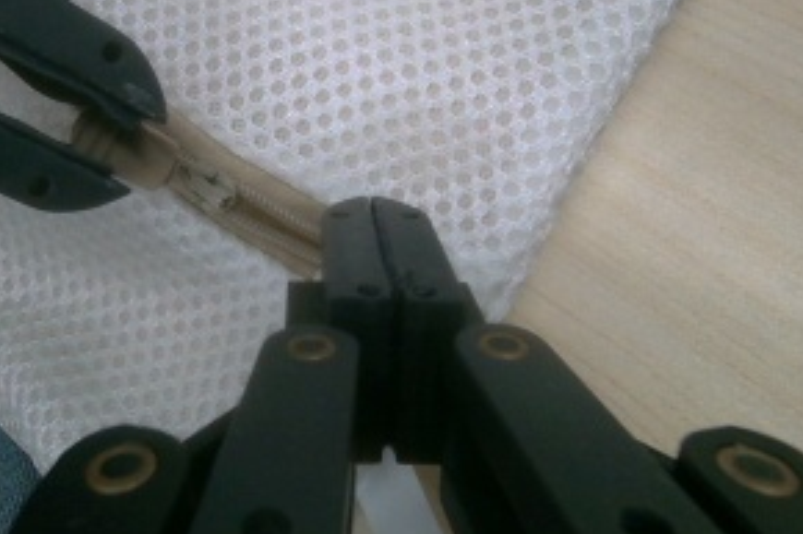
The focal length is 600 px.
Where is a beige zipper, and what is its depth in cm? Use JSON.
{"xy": [170, 156], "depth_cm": 10.1}
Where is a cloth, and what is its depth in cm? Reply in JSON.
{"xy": [394, 29], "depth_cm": 11.6}
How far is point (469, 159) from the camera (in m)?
0.107
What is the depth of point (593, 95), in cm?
10.4
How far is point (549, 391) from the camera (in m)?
0.056
